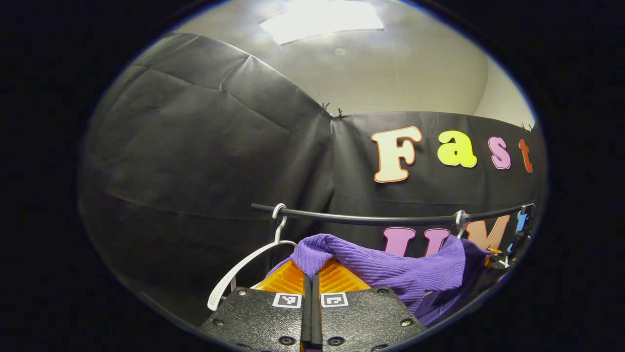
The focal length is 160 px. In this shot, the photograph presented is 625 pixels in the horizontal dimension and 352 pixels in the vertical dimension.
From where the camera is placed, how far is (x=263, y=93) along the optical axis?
1.698 ft

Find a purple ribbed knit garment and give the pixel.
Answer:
(405, 271)

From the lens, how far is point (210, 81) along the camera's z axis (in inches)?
12.42

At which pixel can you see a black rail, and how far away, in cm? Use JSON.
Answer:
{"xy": [371, 219], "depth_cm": 23.7}

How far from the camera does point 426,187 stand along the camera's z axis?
56.1 cm

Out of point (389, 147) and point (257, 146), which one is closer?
point (257, 146)

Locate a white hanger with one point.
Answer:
(236,268)

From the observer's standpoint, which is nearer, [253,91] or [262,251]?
[262,251]

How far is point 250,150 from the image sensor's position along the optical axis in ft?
1.47

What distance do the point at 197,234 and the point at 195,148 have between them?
235 mm

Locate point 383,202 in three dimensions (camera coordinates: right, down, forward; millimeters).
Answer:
(323, 119, 651)

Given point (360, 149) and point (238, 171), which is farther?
point (360, 149)

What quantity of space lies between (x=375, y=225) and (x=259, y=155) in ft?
1.34

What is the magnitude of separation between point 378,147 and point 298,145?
0.43 m

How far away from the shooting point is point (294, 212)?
0.28 metres

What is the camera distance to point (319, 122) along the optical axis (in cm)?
90.1

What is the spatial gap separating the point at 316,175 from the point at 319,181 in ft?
0.13

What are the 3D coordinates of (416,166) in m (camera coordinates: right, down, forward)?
(0.495, -0.068, 0.621)

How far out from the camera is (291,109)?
26.41 inches

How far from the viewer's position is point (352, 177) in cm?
79.5
